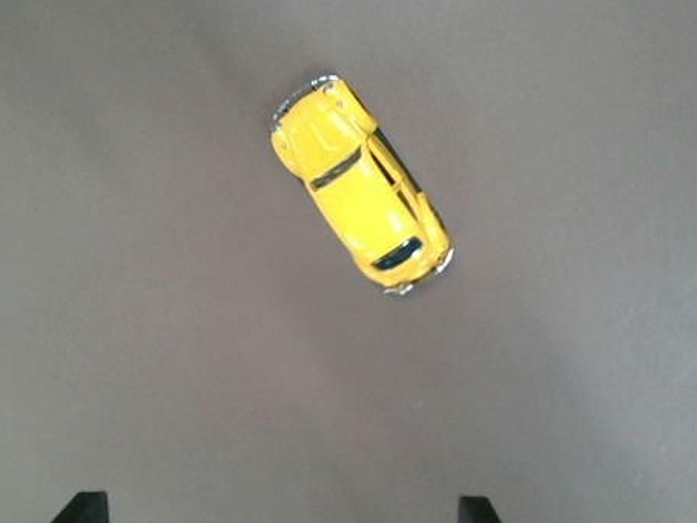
1. Point to the car.
<361, 186>
